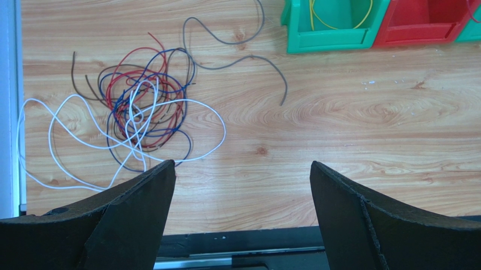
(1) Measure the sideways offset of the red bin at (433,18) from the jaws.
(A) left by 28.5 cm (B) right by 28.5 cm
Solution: B
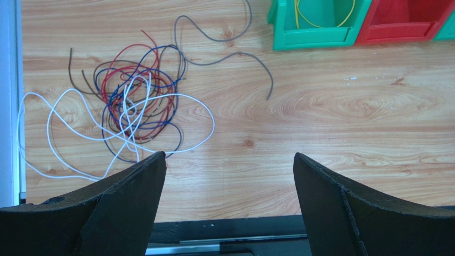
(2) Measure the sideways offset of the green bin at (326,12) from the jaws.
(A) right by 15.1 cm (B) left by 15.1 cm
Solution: A
